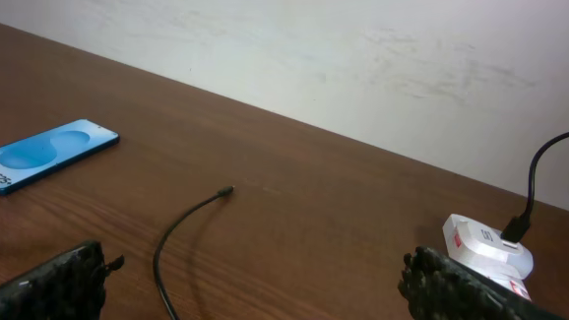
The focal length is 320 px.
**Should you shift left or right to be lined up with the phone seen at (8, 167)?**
Horizontally, the phone is offset from the gripper to the left.

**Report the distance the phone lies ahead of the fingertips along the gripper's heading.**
The fingertips would draw level with the phone after a forward move of 8.9 in.

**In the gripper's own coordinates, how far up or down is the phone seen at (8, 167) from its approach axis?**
The up/down offset of the phone seen at (8, 167) from the tool axis, in the gripper's own frame, is 3.8 in down.

